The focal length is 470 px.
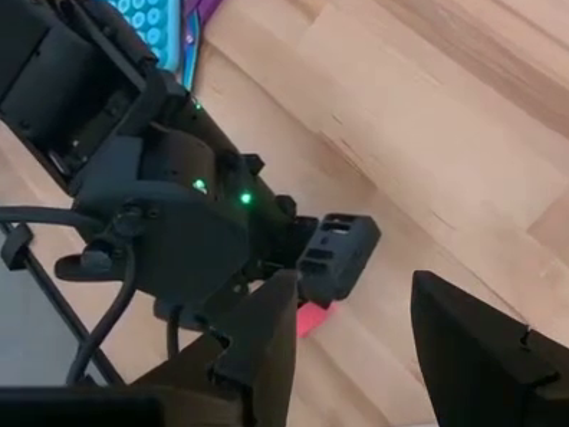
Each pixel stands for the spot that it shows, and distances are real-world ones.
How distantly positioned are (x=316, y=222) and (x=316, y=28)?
0.185 metres

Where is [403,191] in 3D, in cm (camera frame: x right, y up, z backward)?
(9.3, 1.7, -36.1)

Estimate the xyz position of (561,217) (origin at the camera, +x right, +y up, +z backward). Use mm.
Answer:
(190, -3, -307)

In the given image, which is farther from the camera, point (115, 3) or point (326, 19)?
point (115, 3)

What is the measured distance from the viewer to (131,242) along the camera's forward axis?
220 mm

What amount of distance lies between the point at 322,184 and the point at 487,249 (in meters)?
0.141

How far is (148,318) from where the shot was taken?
48.5 cm

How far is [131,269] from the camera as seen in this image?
22.7 cm

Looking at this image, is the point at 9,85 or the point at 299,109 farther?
the point at 299,109

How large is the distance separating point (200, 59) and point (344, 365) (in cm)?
31.4

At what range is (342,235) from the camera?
289mm

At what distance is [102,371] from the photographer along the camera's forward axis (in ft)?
1.696

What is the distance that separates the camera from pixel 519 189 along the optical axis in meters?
0.320

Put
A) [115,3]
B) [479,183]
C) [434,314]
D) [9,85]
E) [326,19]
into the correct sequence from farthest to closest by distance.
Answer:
[115,3]
[326,19]
[479,183]
[9,85]
[434,314]

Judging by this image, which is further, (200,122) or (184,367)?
(200,122)

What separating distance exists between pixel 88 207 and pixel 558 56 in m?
0.312

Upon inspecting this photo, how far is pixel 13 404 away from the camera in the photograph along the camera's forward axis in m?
0.037

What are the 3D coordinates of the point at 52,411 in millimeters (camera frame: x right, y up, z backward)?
(-17, -15, -36)

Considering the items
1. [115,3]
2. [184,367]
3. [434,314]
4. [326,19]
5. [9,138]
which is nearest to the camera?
[184,367]

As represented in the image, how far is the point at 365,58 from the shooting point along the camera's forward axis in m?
0.378

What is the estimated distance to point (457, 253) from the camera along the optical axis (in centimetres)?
34.0

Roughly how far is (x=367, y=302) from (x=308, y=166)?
0.408 feet
